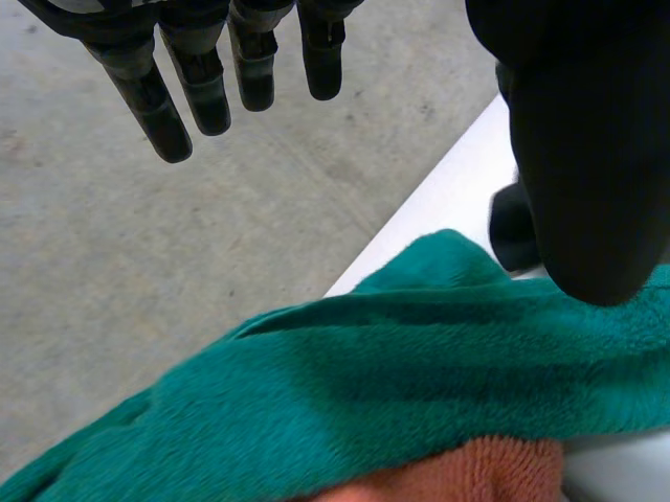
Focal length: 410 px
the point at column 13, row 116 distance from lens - 477mm
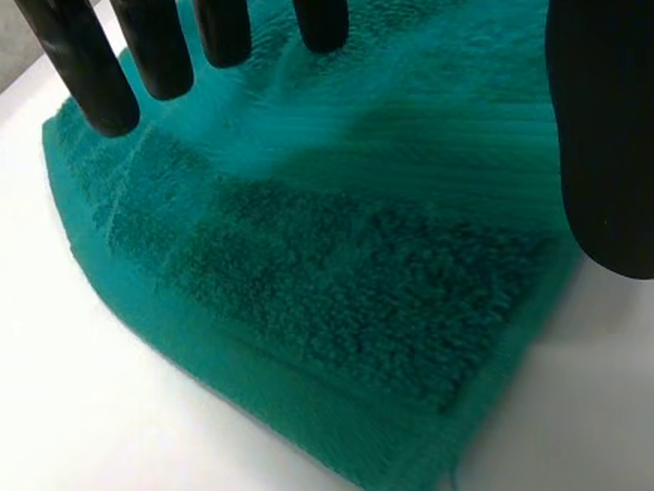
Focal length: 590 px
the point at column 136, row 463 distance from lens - 170mm
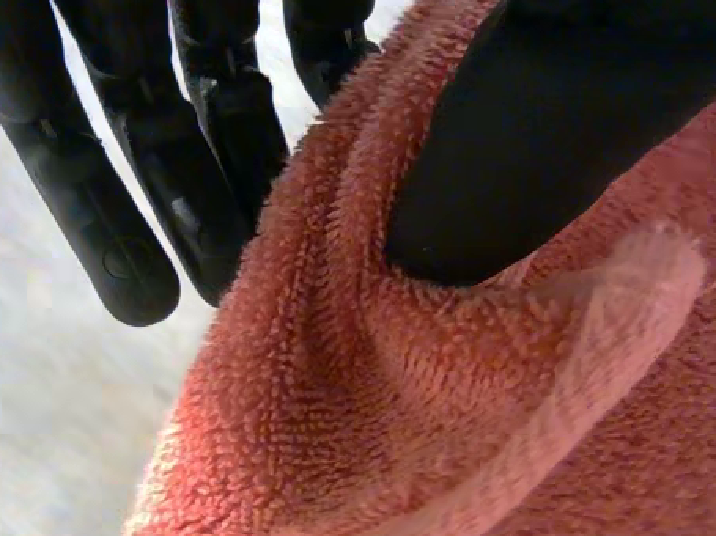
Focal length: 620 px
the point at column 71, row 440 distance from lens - 552mm
